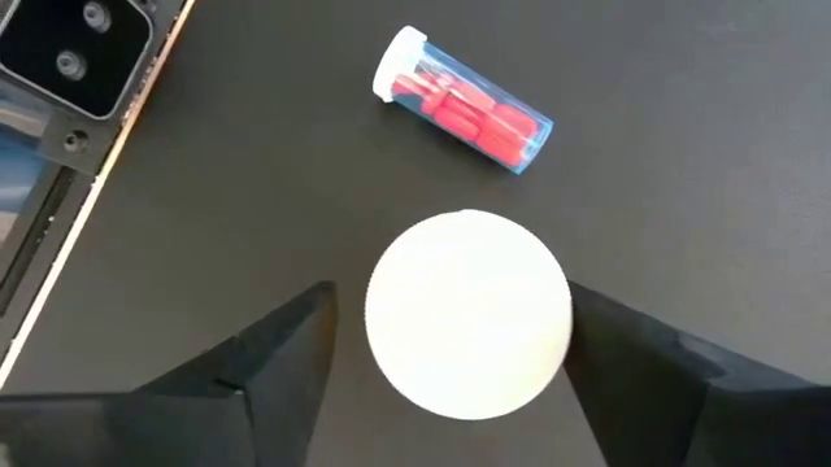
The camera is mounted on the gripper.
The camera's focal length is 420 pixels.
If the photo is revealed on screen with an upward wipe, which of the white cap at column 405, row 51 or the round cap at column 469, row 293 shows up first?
the round cap
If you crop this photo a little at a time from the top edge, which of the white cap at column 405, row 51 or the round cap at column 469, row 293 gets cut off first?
the white cap
